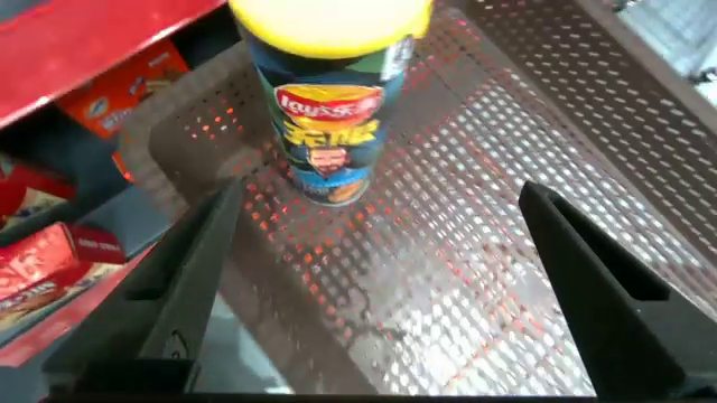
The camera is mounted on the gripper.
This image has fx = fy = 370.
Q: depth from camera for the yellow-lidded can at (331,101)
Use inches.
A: 6 in
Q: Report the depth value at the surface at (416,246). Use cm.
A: 32 cm
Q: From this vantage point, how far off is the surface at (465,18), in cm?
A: 37 cm
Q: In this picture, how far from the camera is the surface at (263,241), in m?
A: 0.30 m
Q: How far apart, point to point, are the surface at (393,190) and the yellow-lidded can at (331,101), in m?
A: 0.19 m
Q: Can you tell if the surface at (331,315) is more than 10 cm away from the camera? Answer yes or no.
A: yes
